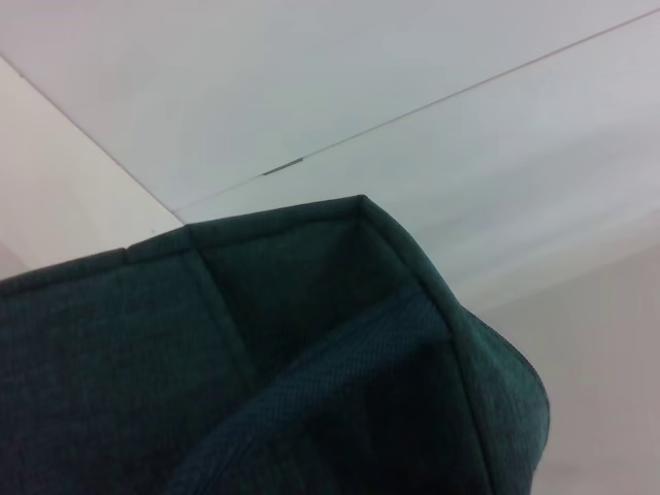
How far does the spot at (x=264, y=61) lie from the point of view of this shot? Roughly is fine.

48 centimeters

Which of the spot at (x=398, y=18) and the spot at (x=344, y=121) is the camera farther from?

the spot at (x=344, y=121)

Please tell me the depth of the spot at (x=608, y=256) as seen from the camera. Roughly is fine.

143 centimeters

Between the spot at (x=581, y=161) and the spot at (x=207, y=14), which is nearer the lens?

the spot at (x=207, y=14)

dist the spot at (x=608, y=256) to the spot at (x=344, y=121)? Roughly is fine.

106 centimeters

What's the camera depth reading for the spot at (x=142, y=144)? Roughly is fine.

53 centimeters

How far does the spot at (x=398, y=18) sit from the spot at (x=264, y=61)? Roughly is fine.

11 centimeters

